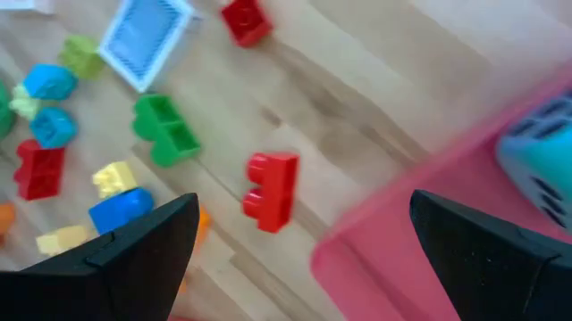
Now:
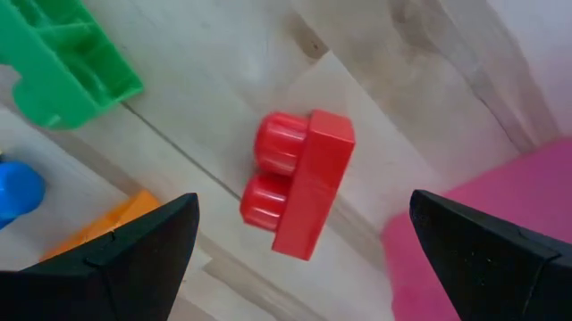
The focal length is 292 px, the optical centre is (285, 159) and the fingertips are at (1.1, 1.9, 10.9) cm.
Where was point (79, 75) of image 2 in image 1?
[174, 141]
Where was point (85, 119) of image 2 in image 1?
[174, 158]
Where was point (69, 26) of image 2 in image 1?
[173, 122]
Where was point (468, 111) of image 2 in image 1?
[366, 146]
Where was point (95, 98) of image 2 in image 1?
[179, 150]
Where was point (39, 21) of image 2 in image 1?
[163, 121]
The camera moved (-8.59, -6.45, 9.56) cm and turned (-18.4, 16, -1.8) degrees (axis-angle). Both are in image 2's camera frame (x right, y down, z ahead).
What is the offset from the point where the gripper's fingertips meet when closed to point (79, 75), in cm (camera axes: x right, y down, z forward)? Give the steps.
Match in image 1: (174, 141)
Lens distortion: small
With the camera's turn undone = (174, 141) rotated by (18.4, -16, 1.8) degrees = (53, 22)
Shift in y = 22 − 75 = -53 px
Pixels from centre = 22 − 159 = -137 px
Depth = (focal length × move down − pixels from centre × move ahead) ÷ shift = (292 × (-6.45) − (-137) × 9.56) ÷ (-53) = (-1883.4 − (-1309.72)) ÷ (-53) = -573.68 ÷ (-53) = 10.8 cm
Right of the camera = (x − centre x) × depth ÷ focal length = (79 − 285) × 10.8 ÷ 292 = -7.6 cm
Down from the camera = (y − centre y) × depth ÷ focal length = (75 − 159) × 10.8 ÷ 292 = -3.1 cm
Offset = (right, down, depth) − fingertips = (-7.6, -3.1, 10.8) − (1.1, 1.9, 10.9) = (-8.7, -5.0, -0.1) cm
If I closed now, would that point be between the fingertips? no
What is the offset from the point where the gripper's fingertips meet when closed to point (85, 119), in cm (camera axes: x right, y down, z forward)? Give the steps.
Match in image 1: (174, 158)
Lens distortion: small
With the camera's turn undone = (174, 158) rotated by (18.4, -16, 1.8) degrees = (56, 45)
Shift in y = 45 − 119 = -74 px
Pixels from centre = 45 − 159 = -114 px
Depth = (focal length × move down − pixels from centre × move ahead) ÷ shift = (292 × (-6.45) − (-114) × 9.56) ÷ (-74) = (-1883.4 − (-1089.84)) ÷ (-74) = -793.56 ÷ (-74) = 10.7 cm
Right of the camera = (x − centre x) × depth ÷ focal length = (85 − 285) × 10.7 ÷ 292 = -7.3 cm
Down from the camera = (y − centre y) × depth ÷ focal length = (119 − 159) × 10.7 ÷ 292 = -1.5 cm
Offset = (right, down, depth) − fingertips = (-7.3, -1.5, 10.7) − (1.1, 1.9, 10.9) = (-8.4, -3.4, -0.2) cm
If I closed now, would that point be between the fingertips? no
